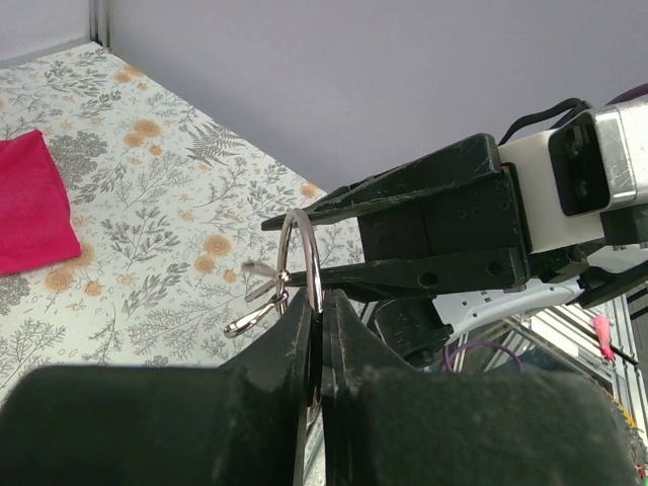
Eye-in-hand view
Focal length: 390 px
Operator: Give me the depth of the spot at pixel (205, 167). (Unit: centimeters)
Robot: 67.9
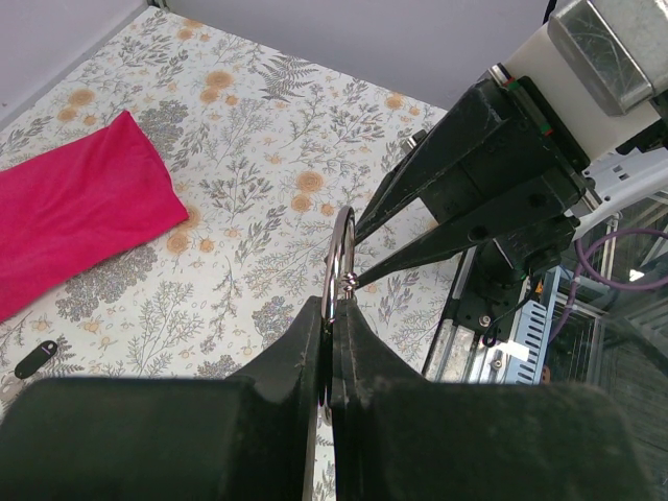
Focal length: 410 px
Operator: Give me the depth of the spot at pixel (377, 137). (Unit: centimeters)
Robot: 65.3
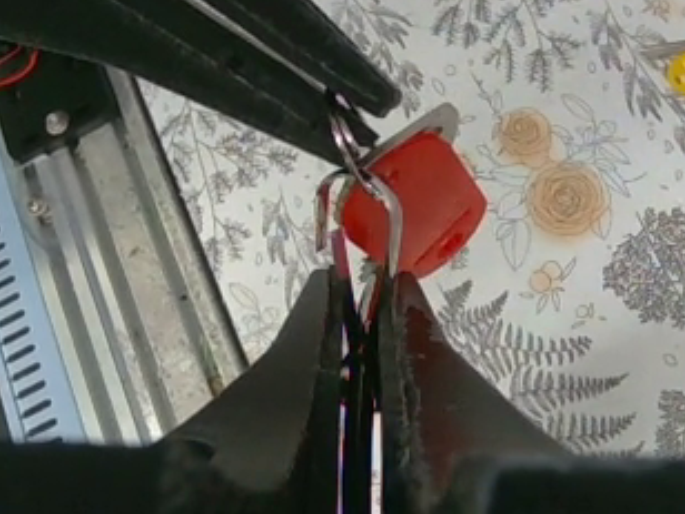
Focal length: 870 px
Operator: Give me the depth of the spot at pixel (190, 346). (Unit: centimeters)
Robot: 46.5
